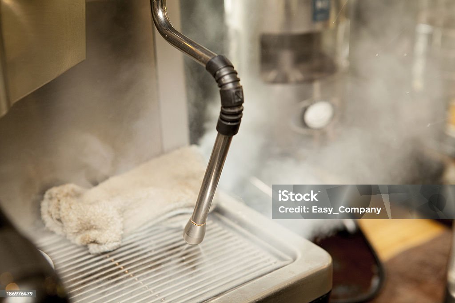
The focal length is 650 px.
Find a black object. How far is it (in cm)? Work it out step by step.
Location: (227, 95)
Edges: (221, 55), (233, 135)
Span in the image = sqrt((233 - 221)^2 + (135 - 55)^2) = 81 px
Real span: about 7.4 cm
Depth = focal length * real span / span in the image = 650 * 7.4 / 81 = 59.4 cm
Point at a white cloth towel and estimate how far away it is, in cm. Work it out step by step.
Location: (124, 200)
Edges: (49, 229), (205, 169)
Span in the image = sqrt((205 - 49)^2 + (229 - 169)^2) = 167 px
Real span: about 18.7 cm
Depth = focal length * real span / span in the image = 650 * 18.7 / 167 = 72.8 cm
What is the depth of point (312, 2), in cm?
76.9
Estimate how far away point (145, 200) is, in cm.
73.2
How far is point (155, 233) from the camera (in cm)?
71.7
